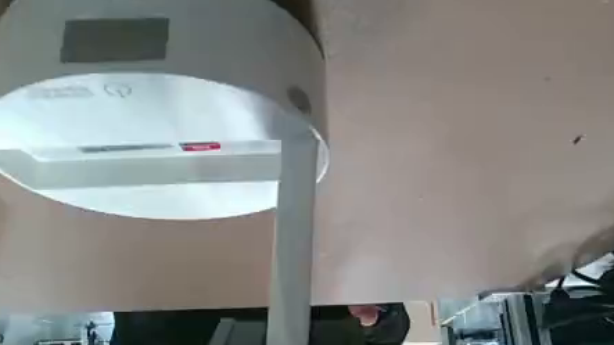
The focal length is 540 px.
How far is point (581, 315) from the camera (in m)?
0.57
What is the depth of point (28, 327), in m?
4.68
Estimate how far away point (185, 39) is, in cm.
13.7
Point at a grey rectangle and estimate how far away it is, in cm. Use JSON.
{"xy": [90, 40], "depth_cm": 13.5}
